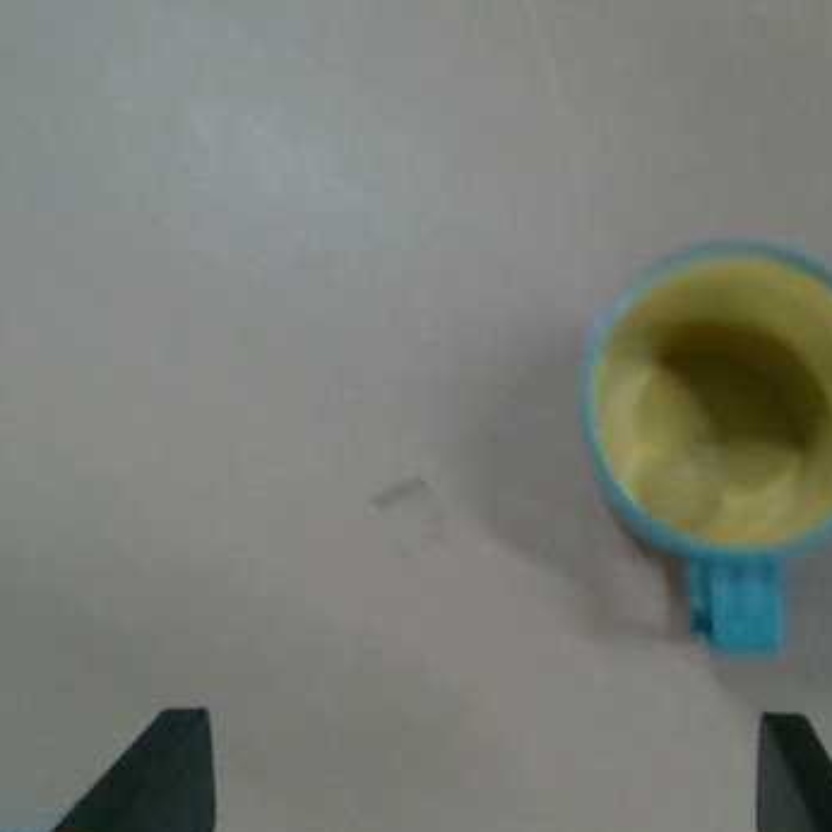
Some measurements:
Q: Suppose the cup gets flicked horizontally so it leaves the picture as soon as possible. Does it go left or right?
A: right
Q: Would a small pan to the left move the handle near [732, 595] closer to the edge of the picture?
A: yes
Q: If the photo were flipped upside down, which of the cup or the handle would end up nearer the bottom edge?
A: the cup
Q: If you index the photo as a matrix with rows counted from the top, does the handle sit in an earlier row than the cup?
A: no
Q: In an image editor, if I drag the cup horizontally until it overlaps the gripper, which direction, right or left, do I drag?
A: left
